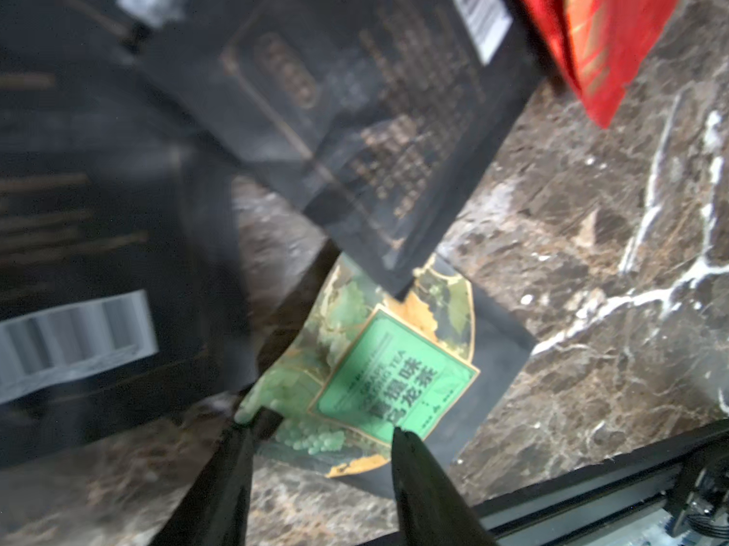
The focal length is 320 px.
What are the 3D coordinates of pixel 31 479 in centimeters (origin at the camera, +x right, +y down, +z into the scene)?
(-8.0, 4.7, 6.9)

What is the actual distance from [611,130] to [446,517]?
135mm

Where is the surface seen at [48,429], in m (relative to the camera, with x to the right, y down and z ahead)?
(-0.070, 0.032, 0.063)

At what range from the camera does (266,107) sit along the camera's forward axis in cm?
6.2

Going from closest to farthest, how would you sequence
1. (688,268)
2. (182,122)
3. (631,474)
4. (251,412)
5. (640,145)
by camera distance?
(182,122), (251,412), (640,145), (688,268), (631,474)

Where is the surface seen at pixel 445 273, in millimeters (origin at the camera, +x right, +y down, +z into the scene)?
(25, 0, 109)

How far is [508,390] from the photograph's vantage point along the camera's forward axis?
149 millimetres

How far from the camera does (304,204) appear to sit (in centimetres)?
7.1

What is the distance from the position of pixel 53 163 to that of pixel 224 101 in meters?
0.03

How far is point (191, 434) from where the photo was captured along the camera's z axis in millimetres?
85

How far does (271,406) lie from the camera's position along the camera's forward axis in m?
0.09

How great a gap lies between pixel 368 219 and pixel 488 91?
0.05 m

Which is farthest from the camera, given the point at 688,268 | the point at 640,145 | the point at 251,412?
the point at 688,268

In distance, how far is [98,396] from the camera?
0.220 feet

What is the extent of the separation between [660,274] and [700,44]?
0.09 meters

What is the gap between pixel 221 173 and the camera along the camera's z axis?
6.8 cm

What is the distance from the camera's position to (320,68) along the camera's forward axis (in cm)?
6.4

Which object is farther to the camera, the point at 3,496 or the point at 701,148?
the point at 701,148

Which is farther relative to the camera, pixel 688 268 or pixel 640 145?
pixel 688 268

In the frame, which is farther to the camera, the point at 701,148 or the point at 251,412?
the point at 701,148

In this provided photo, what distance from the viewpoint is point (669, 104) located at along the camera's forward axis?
0.463ft

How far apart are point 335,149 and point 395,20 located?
28 mm
